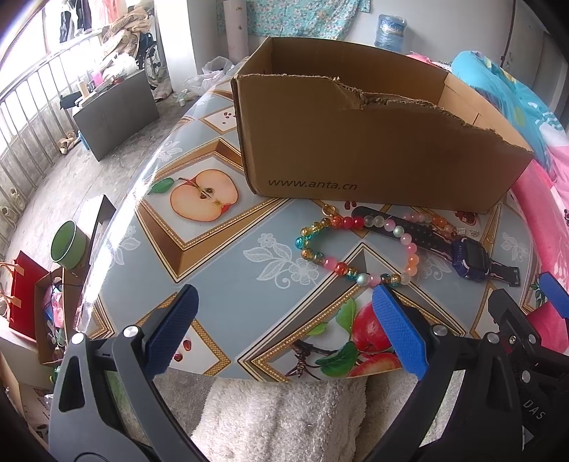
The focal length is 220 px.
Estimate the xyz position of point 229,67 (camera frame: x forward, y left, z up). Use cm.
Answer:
(140.9, 46.1, 131.1)

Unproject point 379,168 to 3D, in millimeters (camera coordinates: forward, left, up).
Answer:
(161, -76, 47)

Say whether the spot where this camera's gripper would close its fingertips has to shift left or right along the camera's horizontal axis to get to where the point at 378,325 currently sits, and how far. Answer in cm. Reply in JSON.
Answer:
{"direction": "right", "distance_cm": 6.8}

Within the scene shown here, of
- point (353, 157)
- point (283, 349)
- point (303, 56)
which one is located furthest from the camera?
point (303, 56)

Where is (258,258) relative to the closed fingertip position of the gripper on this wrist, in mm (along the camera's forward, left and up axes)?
(38, 22, 10)

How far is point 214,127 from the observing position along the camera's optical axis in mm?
269

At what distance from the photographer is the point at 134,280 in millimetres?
151

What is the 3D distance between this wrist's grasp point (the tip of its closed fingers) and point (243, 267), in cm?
4.7

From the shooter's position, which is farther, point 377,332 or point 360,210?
point 360,210

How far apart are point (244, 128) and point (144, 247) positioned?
135 mm

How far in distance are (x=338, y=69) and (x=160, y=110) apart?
158.8cm

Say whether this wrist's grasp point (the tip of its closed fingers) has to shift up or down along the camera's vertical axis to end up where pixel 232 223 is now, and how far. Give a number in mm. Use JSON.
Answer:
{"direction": "up", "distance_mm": 37}

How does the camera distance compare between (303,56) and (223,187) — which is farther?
(303,56)

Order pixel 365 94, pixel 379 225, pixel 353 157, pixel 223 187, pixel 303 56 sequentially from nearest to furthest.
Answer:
pixel 365 94 → pixel 353 157 → pixel 379 225 → pixel 223 187 → pixel 303 56

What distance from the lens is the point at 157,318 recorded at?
0.07 meters

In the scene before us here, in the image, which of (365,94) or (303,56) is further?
(303,56)

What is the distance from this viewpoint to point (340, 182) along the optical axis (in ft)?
0.59

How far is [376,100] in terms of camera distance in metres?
0.11

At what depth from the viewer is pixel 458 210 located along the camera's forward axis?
197 mm

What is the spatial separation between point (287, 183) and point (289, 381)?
0.508ft

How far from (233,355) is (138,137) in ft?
4.91

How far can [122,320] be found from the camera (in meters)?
0.13

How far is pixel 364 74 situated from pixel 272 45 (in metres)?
0.15

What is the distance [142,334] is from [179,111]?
5.324 ft

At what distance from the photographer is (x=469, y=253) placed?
0.15 m

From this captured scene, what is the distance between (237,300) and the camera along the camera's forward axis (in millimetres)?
150

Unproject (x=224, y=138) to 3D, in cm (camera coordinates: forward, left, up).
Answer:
(25.4, 7.7, 11.2)
